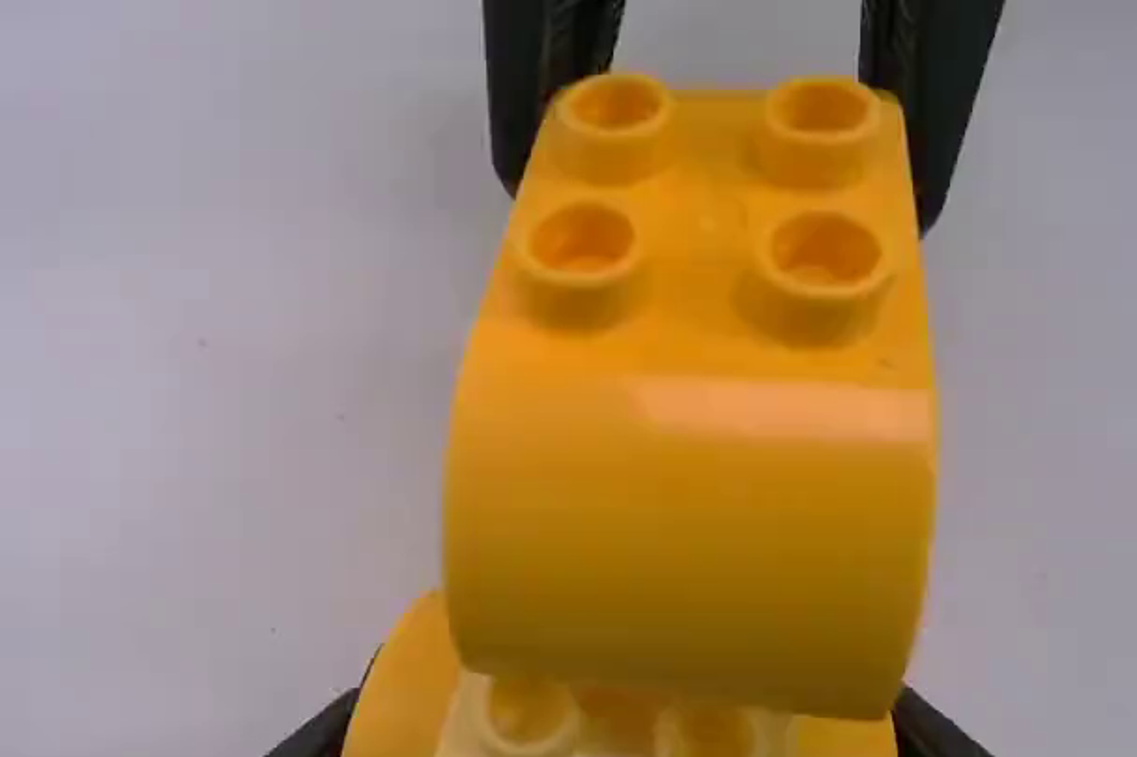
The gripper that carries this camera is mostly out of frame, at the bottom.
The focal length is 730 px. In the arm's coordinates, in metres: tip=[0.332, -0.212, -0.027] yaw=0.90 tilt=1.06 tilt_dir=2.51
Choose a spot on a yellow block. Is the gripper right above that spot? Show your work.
Yellow block: pixel (692, 457)
Going straight down, the gripper lands at: (618, 720)
Error right in the picture ≈ 0.009 m
Error up in the picture ≈ 0.002 m
Picture right, in the arm's axes = (cos(yaw), sin(yaw)) = (cos(0.90), sin(0.90)) = (0.622, 0.783)
Picture up, in the arm's axes = (-sin(yaw), cos(yaw)) = (-0.783, 0.622)
Move = error right · picture right + error up · picture up = 0.009 · (0.622, 0.783) + 0.002 · (-0.783, 0.622) = (0.004, 0.008) m
Target = tip + move = (0.332, -0.212) + (0.004, 0.008) = (0.336, -0.204) m
Length of the move = √(0.004² + 0.008²) = 0.009 m
Lined up (within 0.02 m)? 0.009 < 0.02, so yes
